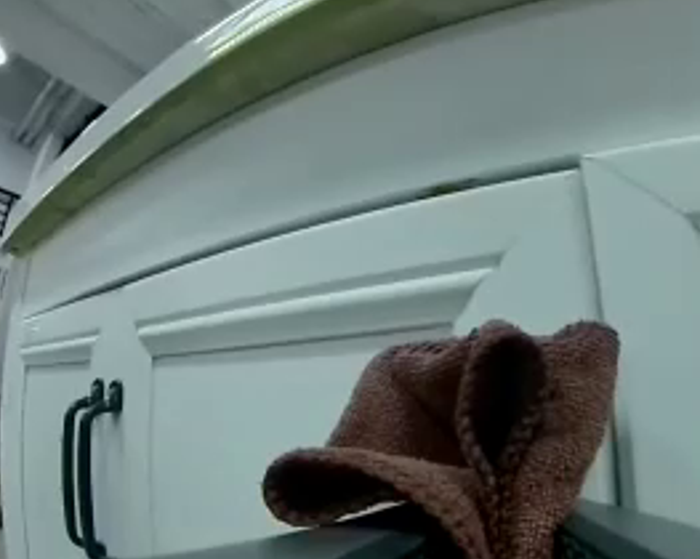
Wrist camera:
pixel (565, 302) observed depth = 11cm
brown cloth in view = yep
3D distance between pixel (334, 320) and pixel (419, 123) = 9cm
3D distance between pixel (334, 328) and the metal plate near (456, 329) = not in this picture
